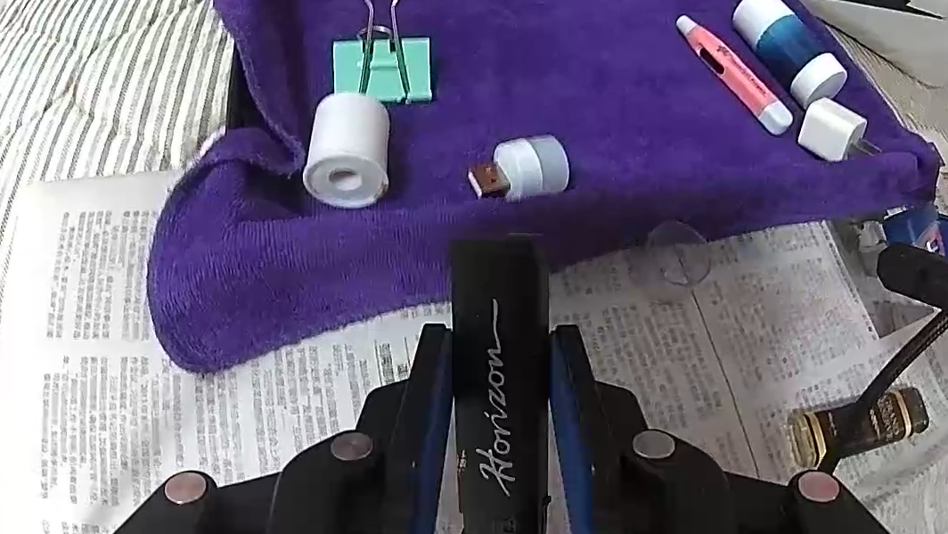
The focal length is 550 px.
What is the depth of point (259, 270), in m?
0.15
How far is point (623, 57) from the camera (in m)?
0.28
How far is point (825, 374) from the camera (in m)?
0.19
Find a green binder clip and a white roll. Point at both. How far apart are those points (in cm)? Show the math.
Green binder clip: pixel (390, 67), depth ≈ 22.1 cm
White roll: pixel (346, 172), depth ≈ 18.4 cm
Difference across the image ≈ 4.7 cm
Depth difference = 22.1 - 18.4 = 3.7 cm
Total distance = √(difference across the image² + depth difference²) = √(4.7² + 3.7²) = 6.0 cm
